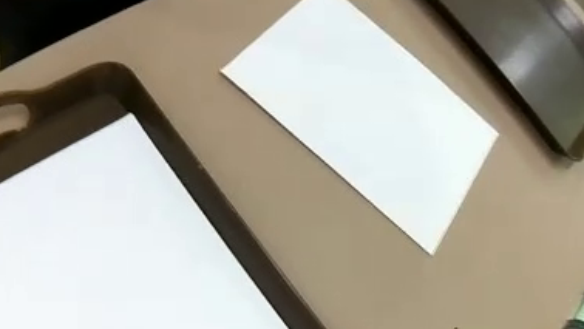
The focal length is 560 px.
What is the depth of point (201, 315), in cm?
47.2
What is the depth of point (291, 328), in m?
0.494
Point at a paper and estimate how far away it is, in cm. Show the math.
Position in the image: (325, 70)
Opposite edges: (274, 26), (465, 194)
Size in the image = √((465 - 274)² + (194 - 26)²) = 254 px
Real size ≈ 29.7 cm
Depth = focal length × real size / size in the image = 560 × 29.7 / 254 = 65.5 cm
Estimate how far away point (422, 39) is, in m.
0.703
